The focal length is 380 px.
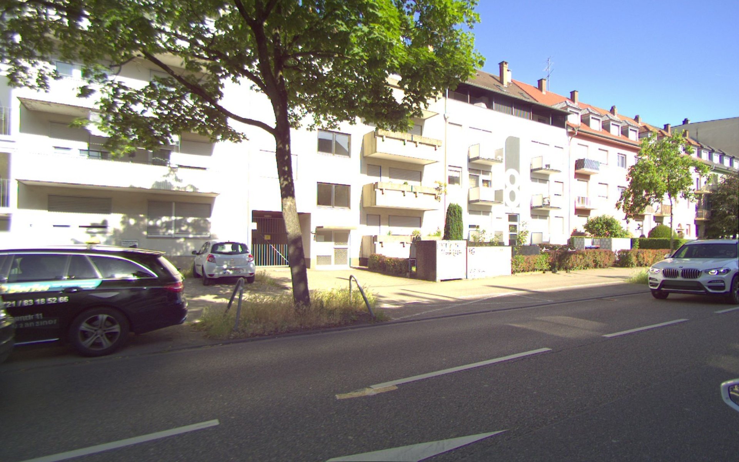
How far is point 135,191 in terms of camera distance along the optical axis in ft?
52.1

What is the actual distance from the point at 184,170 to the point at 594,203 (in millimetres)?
32867

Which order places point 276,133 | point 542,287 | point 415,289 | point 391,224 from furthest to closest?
1. point 391,224
2. point 542,287
3. point 415,289
4. point 276,133

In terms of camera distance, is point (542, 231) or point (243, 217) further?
point (542, 231)

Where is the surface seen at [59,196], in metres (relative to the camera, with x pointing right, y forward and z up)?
(-12.09, 14.63, 1.40)

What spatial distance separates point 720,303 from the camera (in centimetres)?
908

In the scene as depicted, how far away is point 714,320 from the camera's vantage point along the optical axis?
7.05 meters

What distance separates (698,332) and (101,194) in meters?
18.9

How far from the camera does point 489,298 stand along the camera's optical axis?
10152 millimetres

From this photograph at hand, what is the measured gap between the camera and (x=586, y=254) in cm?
1978

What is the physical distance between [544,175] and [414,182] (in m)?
14.3

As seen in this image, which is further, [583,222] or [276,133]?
[583,222]

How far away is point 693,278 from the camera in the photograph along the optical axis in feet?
32.8

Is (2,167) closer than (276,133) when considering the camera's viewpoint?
No

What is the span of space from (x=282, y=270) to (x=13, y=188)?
10.1 m

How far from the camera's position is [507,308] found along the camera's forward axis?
344 inches

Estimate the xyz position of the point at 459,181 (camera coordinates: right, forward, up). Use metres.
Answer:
(5.91, 25.71, 3.41)

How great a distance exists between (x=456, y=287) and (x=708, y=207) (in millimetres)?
48647

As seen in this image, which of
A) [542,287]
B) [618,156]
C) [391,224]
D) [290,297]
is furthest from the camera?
[618,156]

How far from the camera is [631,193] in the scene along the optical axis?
1699cm

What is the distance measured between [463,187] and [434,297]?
1692cm

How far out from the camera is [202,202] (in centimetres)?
1722

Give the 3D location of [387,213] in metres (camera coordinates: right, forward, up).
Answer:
(0.92, 22.54, 1.16)
